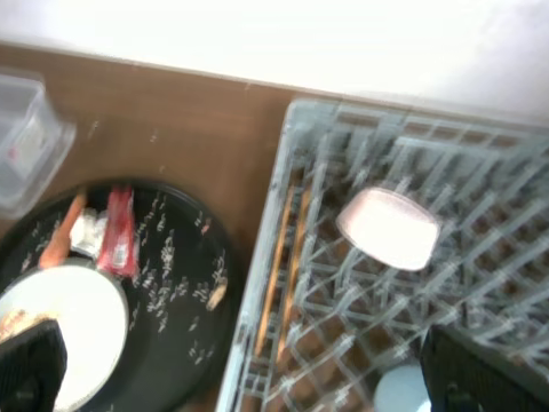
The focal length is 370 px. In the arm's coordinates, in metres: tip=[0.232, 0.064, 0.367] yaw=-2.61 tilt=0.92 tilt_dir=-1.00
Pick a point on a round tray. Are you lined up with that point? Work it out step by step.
Round tray: at (168, 370)
Where the gripper would land if it went straight down: (254, 388)
Gap right in the picture ≈ -0.104 m
Gap up in the picture ≈ 0.019 m
Picture right, in the arm's axes = (cos(yaw), sin(yaw)) = (cos(-2.61), sin(-2.61)) = (-0.862, -0.507)
Picture up, in the arm's axes = (-sin(yaw), cos(yaw)) = (0.507, -0.862)
Move = gap right * picture right + gap up * picture up = -0.104 * (-0.862, -0.507) + 0.019 * (0.507, -0.862) = (0.099, 0.036) m
Target = tip + move = (0.232, 0.064) + (0.099, 0.036) = (0.331, 0.100) m
Length of the move = sqrt(0.099^2 + 0.036^2) = 0.105 m
Lined up (within 0.02 m)? 0.105 >= 0.02, so no
